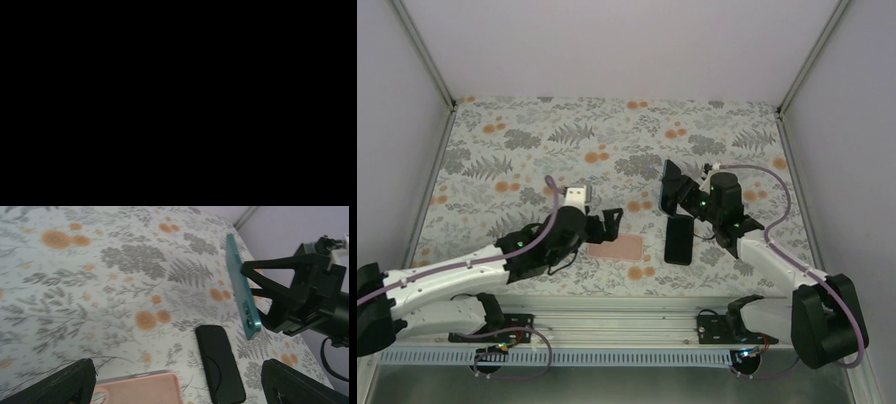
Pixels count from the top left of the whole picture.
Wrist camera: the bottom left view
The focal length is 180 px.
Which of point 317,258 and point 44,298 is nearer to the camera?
point 317,258

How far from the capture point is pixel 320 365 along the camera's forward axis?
530 mm

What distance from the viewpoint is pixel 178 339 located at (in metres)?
0.337

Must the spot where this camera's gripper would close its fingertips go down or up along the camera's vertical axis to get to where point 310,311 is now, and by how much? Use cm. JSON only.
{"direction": "up", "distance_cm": 2.7}

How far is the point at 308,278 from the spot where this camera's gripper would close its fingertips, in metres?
0.174

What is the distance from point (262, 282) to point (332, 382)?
1.791ft

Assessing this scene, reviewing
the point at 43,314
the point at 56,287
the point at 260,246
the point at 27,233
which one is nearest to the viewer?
the point at 43,314

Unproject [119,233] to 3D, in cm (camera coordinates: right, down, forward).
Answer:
(-12.7, -16.2, 40.8)

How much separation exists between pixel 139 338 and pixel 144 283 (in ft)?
0.393

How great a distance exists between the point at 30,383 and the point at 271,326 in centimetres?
32.6

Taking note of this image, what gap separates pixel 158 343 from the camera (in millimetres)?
314

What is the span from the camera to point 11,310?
0.236 metres

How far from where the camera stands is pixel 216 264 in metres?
0.535

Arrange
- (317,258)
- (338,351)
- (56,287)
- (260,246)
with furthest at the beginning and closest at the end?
1. (260,246)
2. (338,351)
3. (56,287)
4. (317,258)

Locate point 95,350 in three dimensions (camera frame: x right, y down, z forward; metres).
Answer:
(-0.117, 0.067, 0.260)

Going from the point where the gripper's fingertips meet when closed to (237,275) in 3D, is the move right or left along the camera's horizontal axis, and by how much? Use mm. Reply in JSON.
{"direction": "right", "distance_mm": 81}

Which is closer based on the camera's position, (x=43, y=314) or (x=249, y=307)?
(x=249, y=307)

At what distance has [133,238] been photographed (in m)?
0.422

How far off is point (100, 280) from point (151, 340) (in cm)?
14.3

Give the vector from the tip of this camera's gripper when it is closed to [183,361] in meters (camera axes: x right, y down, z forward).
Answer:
(0.013, 0.067, 0.224)

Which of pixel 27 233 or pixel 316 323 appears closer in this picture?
pixel 316 323

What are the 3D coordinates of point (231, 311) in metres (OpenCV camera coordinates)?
(0.142, 0.017, 0.454)

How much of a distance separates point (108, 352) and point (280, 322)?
252 mm

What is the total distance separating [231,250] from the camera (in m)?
0.247

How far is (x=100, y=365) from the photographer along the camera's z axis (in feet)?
0.831

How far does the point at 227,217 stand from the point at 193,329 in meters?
0.607

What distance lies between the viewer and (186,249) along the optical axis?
50.1cm
